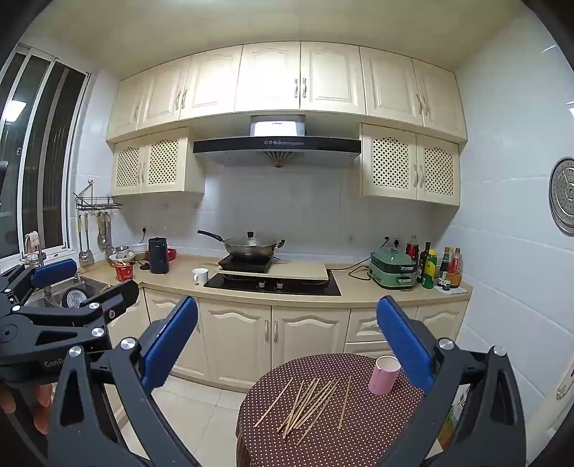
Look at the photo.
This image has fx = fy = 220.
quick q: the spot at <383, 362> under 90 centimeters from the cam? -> Yes.
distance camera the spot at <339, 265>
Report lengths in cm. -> Roughly 155.5 centimeters.
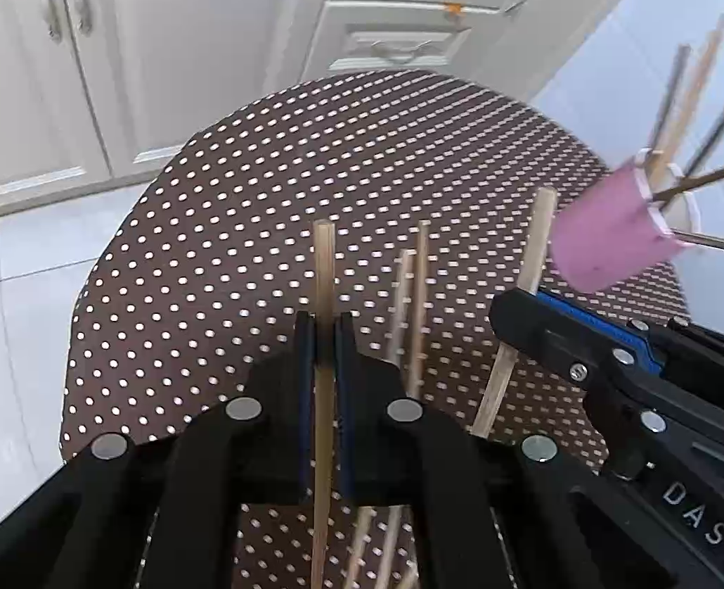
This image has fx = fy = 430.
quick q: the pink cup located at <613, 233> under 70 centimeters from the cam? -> Yes.
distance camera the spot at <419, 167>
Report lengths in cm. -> Roughly 31.5 centimeters.
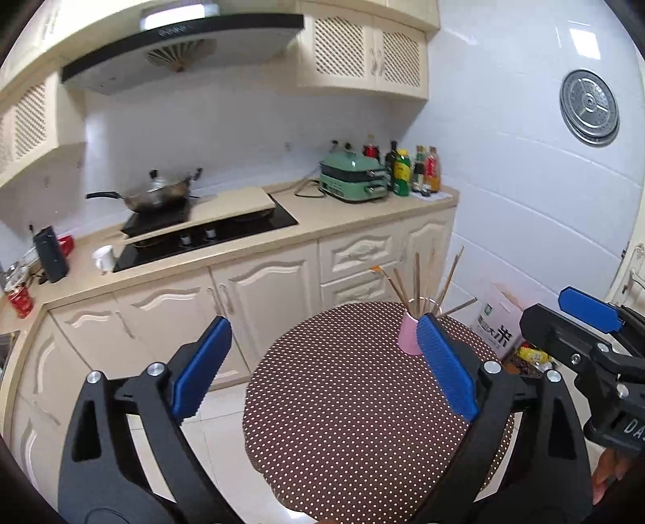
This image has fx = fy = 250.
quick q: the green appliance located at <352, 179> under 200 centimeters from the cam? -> Yes.
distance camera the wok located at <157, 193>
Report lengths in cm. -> Roughly 75.8 centimeters.
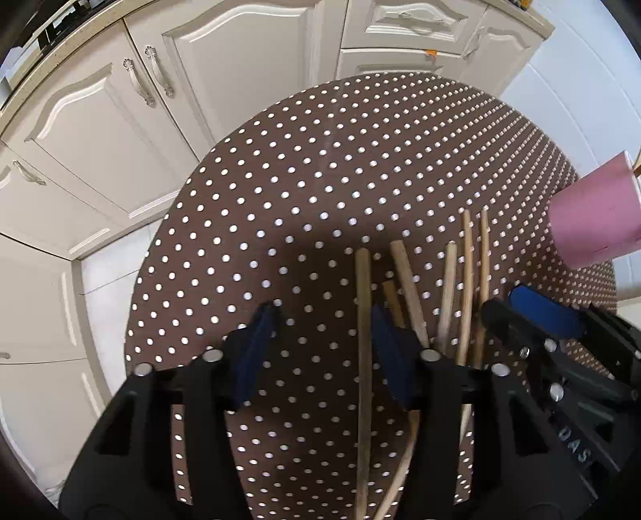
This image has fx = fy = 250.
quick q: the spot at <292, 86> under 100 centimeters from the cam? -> Yes.
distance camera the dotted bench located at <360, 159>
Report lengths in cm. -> Roughly 14.8 centimeters.
